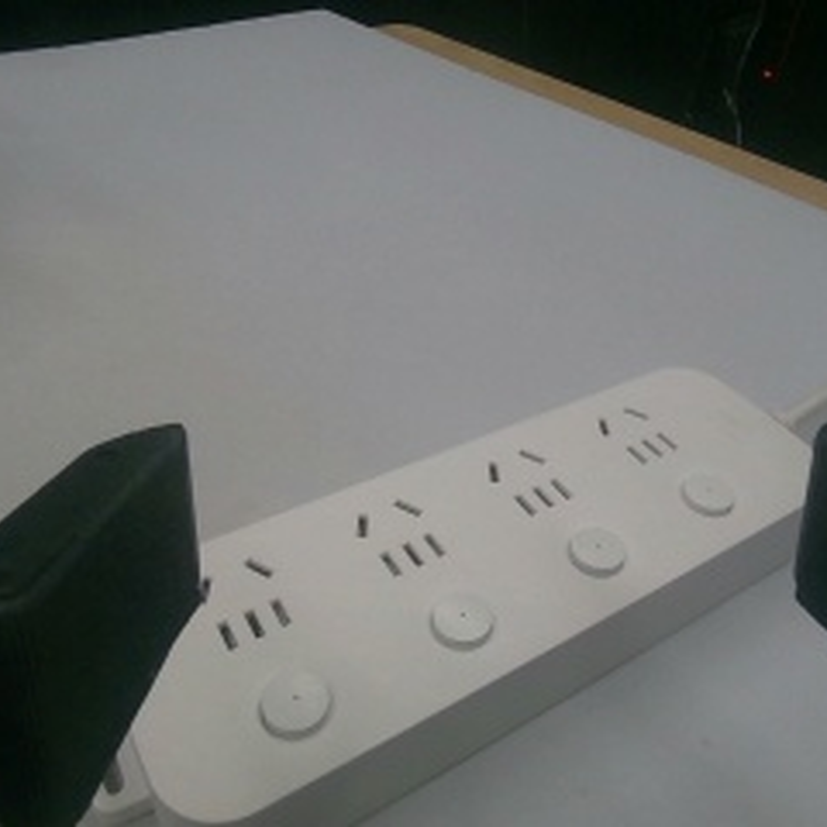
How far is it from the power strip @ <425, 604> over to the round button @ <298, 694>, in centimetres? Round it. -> approx 4 centimetres
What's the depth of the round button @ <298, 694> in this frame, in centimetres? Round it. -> It's about 16 centimetres away.
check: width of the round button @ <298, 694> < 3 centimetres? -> Yes.
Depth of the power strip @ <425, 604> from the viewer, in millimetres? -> It's about 177 millimetres away.
